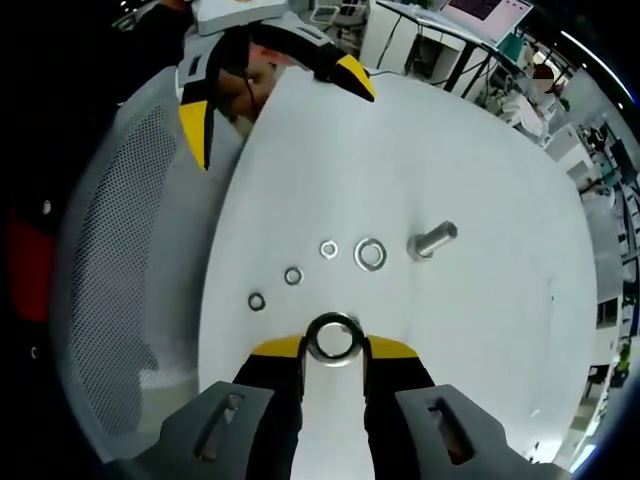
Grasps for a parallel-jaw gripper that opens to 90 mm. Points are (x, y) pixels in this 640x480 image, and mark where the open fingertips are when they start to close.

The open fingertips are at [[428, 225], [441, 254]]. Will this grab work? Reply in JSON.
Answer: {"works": true}

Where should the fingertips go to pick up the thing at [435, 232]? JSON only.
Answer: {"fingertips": [[413, 219], [452, 259]]}

